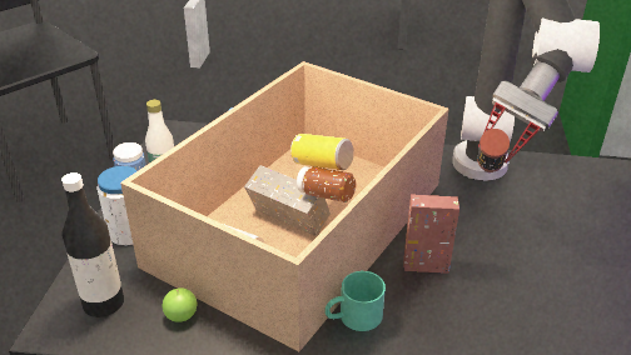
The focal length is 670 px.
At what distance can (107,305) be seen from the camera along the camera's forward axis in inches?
51.23

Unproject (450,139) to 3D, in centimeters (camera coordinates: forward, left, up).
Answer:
(289.9, -58.7, 16.7)

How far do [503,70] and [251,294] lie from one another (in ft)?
2.519

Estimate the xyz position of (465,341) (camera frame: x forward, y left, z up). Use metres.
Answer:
(1.257, -0.282, -0.310)

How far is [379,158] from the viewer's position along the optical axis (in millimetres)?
1689

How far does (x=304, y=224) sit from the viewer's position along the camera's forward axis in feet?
4.815

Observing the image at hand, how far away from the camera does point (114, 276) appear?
128.7 cm

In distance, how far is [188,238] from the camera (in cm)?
125.3

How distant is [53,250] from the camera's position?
2.345 m

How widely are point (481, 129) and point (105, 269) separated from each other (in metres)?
0.889

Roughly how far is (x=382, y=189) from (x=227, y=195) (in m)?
0.425

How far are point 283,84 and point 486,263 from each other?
0.633 meters

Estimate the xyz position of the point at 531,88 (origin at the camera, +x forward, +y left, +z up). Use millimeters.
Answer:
(1350, -443, 184)

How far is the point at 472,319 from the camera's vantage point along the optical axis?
1300mm

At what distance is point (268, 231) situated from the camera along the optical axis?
1.501 metres

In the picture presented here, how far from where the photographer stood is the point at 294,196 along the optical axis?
4.731 feet

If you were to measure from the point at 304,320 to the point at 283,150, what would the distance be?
614 mm
